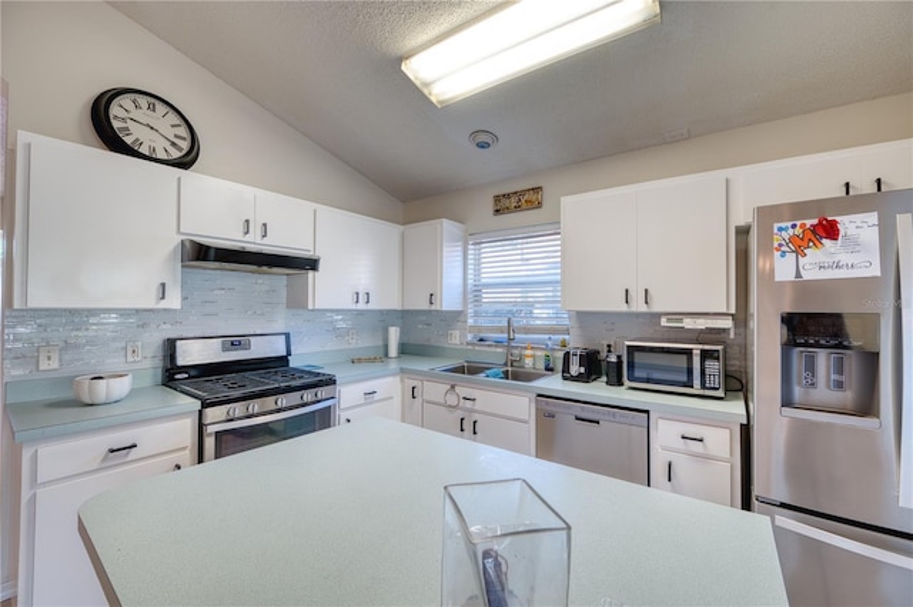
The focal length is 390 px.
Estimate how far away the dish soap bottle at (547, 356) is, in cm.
298.0
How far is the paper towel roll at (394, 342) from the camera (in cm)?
365.8
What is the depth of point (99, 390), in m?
1.844
